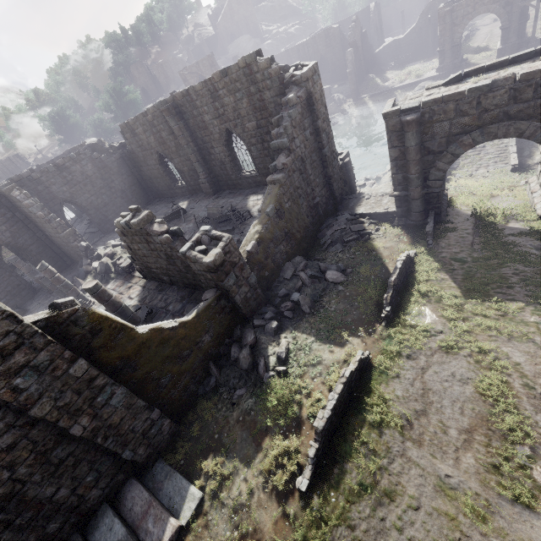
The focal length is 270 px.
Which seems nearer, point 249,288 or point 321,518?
point 321,518

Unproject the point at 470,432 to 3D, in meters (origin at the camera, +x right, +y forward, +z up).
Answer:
(4.59, 6.21, -3.72)

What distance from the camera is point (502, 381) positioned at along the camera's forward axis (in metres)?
6.76

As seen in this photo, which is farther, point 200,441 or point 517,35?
point 517,35

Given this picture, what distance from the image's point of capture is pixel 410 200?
13055 millimetres

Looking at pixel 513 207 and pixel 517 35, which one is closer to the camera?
pixel 513 207

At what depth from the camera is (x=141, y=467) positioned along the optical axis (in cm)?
827

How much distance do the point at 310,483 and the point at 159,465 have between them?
15.4ft

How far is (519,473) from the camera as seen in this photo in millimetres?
5406

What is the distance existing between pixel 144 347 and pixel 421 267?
10421 millimetres

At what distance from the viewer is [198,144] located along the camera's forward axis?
19406mm

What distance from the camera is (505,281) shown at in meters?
9.09

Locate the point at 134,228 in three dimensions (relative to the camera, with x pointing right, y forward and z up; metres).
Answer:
(-5.41, 10.79, 1.67)

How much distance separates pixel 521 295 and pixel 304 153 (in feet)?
34.4

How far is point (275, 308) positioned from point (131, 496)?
739 centimetres

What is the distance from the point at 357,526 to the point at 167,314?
31.8 ft

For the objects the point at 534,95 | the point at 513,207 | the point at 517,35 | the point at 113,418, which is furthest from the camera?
the point at 517,35

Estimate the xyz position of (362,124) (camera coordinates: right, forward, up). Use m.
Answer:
(11.70, 34.50, 18.60)

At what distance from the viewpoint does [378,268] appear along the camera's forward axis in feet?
38.6

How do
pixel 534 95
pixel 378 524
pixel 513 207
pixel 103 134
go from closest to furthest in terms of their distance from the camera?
1. pixel 378 524
2. pixel 534 95
3. pixel 513 207
4. pixel 103 134

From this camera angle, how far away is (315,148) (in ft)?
47.3

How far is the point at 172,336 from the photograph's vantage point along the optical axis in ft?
28.4

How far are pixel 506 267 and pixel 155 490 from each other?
43.8 feet
